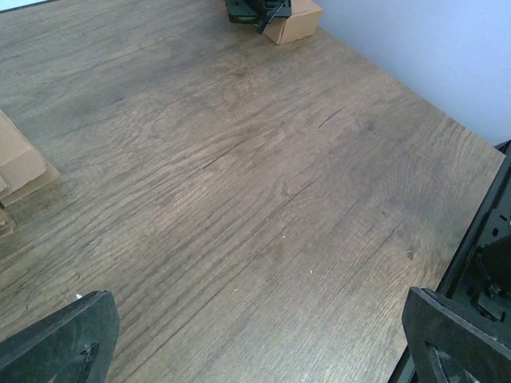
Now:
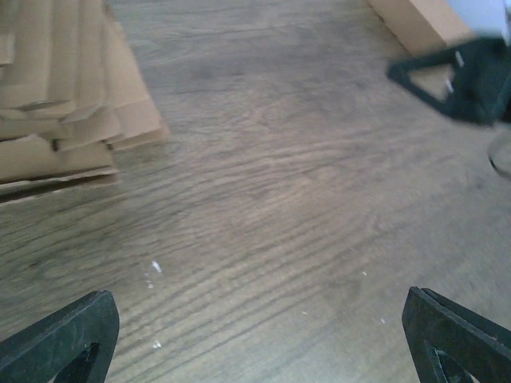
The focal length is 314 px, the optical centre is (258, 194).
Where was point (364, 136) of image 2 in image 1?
[254, 118]
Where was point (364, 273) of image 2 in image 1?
[283, 236]
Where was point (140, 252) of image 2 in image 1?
[61, 290]
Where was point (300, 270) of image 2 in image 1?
[222, 253]
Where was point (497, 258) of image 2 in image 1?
[401, 184]
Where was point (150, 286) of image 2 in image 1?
hidden
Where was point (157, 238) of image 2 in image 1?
[75, 272]
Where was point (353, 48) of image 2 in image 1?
[224, 44]
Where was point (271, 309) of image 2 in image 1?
[204, 297]
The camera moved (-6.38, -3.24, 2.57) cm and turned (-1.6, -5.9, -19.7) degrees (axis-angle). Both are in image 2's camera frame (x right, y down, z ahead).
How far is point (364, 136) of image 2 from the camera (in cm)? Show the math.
In image 1: (254, 118)
Lens distortion: small
Corrected for the turn = (254, 118) rotated by (1.6, 5.9, 19.7) degrees = (314, 117)
Shift in x = 314 - 364 = -50 px
Pixels from centre = 314 - 258 = 56 px
Depth = (focal length * move right - pixels from centre * move ahead) / shift = (314 * (-6.38) - 56 * 2.57) / (-50) = (-2003.32 - 143.92) / (-50) = -2147.24 / (-50) = 42.9 cm
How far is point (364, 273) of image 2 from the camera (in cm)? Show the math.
In image 1: (283, 236)
Lens distortion: small
Corrected for the turn = (283, 236) rotated by (1.6, 5.9, 19.7) degrees = (301, 239)
Shift in x = 301 - 364 = -63 px
Pixels from centre = 301 - 258 = 43 px
Depth = (focal length * move right - pixels from centre * move ahead) / shift = (314 * (-6.38) - 43 * 2.57) / (-63) = (-2003.32 - 110.51) / (-63) = -2113.83 / (-63) = 33.6 cm
